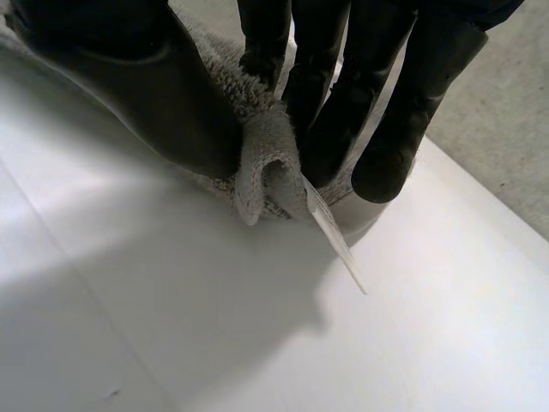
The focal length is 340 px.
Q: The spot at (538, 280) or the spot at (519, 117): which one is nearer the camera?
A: the spot at (538, 280)
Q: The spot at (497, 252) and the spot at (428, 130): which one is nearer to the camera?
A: the spot at (497, 252)
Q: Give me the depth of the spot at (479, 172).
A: 50.8 cm
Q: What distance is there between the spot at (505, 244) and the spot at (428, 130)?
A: 23.3 cm
